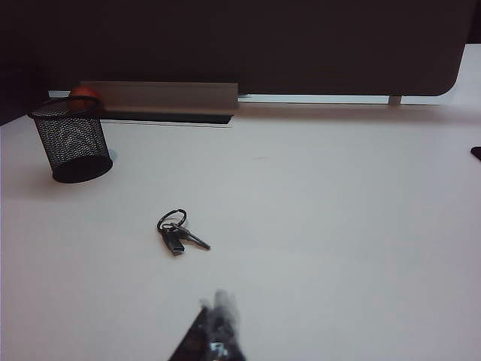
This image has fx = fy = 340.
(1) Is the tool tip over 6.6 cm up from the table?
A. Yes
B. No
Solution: A. Yes
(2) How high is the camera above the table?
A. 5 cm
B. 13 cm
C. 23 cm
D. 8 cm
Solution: C. 23 cm
